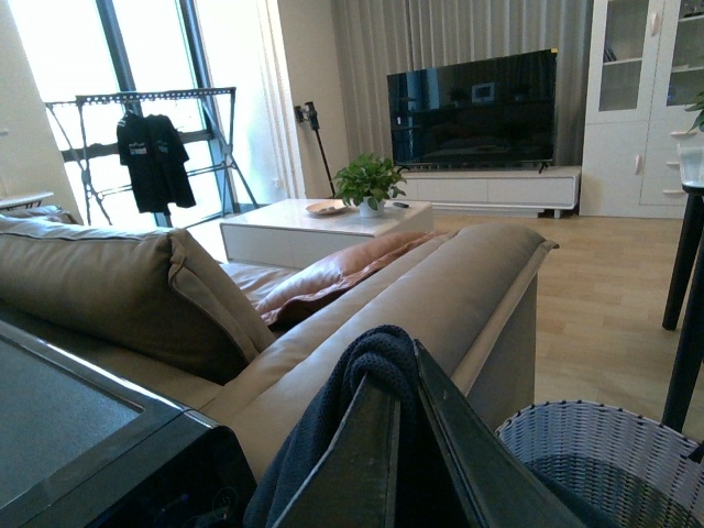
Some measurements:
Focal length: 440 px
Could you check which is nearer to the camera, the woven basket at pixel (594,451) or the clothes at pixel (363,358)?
the clothes
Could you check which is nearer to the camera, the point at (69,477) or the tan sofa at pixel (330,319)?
the point at (69,477)
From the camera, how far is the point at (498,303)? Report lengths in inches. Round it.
~33 inches
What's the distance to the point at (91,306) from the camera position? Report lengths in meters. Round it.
~0.67 meters
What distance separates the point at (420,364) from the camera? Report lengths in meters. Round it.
~0.09 meters
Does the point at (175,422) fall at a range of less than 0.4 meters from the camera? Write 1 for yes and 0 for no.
1
